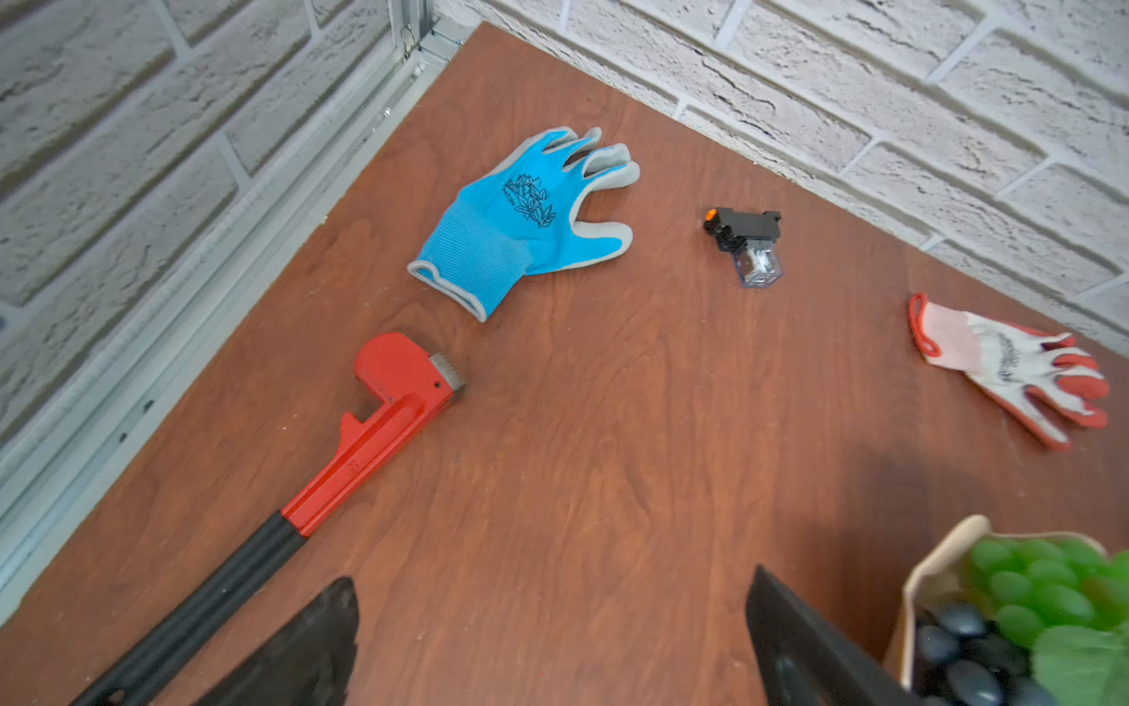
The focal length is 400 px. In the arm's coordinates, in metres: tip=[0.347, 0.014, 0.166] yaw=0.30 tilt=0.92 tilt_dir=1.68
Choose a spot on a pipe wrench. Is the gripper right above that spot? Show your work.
Pipe wrench: at (396, 390)
Going straight down, the gripper lands at: (494, 567)
Error right in the picture ~ -0.066 m
Error up in the picture ~ 0.091 m
Picture right, in the arm's axes = (cos(yaw), sin(yaw)) = (cos(0.30), sin(0.30)) = (0.955, 0.296)
Picture up, in the arm's axes = (-sin(yaw), cos(yaw)) = (-0.296, 0.955)
Move = error right * picture right + error up * picture up = -0.066 * (0.955, 0.296) + 0.091 * (-0.296, 0.955) = (-0.090, 0.067) m
Target = tip + move = (0.347, 0.014) + (-0.090, 0.067) = (0.257, 0.081) m
Length of the move = sqrt((-0.090)**2 + 0.067**2) = 0.112 m
Lined up (within 0.02 m)? 0.112 >= 0.02, so no
